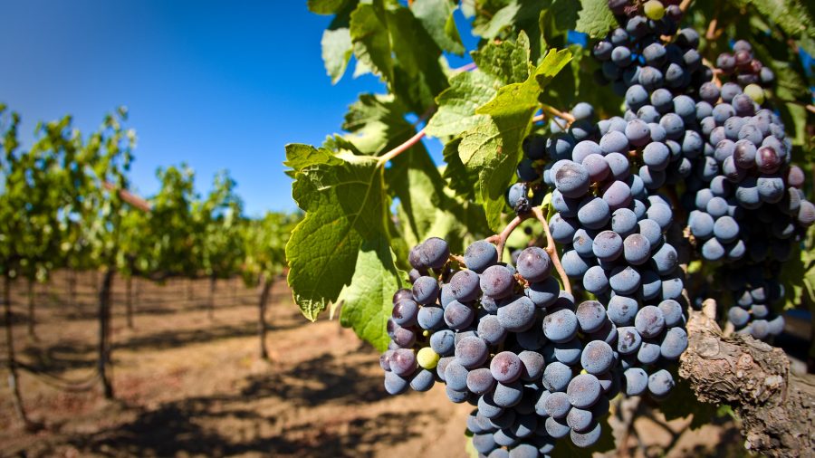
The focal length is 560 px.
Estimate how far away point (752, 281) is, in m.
0.298
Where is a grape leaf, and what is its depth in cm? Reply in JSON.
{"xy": [505, 135], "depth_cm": 27.0}
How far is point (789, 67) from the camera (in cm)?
35.7
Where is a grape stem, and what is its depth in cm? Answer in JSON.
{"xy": [552, 250], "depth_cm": 25.0}
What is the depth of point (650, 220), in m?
0.238
